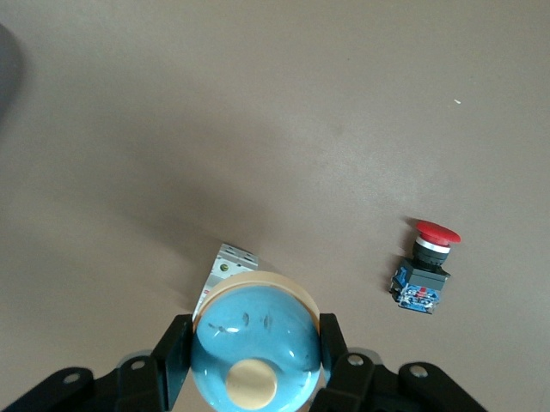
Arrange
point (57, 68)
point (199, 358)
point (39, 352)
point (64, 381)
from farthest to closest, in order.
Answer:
point (39, 352), point (57, 68), point (199, 358), point (64, 381)

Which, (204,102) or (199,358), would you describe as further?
(204,102)

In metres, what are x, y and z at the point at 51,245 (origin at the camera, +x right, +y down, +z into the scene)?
(-0.211, 0.036, 0.309)

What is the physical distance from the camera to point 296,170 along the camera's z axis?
0.30 meters

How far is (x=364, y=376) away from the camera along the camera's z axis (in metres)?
0.10

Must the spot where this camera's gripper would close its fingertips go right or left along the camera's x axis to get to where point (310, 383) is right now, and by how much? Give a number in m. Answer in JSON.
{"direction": "right", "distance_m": 0.024}

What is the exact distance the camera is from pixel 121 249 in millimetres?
311

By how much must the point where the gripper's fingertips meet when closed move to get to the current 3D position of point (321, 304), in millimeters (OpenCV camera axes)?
(55, 35, 162)

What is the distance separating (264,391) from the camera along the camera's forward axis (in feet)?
0.41

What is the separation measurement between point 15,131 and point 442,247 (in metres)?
0.39

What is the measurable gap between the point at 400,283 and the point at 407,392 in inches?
8.75

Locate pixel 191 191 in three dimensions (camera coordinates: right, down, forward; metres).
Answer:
(-0.078, -0.014, 0.302)

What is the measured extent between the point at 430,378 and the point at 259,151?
23.0 centimetres

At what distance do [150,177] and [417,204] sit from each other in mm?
246

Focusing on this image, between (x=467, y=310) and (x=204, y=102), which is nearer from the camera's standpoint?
(x=204, y=102)

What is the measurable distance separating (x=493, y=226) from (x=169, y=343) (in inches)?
12.30

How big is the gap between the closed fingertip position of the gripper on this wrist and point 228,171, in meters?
0.17

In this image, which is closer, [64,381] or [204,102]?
[64,381]

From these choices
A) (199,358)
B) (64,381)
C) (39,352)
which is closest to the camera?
(64,381)

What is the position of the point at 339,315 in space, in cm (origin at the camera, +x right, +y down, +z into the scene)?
(6.2, 10.7, 32.9)

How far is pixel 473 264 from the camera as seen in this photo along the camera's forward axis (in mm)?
322

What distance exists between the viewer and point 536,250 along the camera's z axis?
1.051 ft

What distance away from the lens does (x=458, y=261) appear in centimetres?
32.1

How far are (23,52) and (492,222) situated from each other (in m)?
0.44

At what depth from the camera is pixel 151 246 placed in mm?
311

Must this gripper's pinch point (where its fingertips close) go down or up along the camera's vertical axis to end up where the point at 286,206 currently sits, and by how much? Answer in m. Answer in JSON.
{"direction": "up", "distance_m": 0.061}

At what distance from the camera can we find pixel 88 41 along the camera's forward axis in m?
0.28
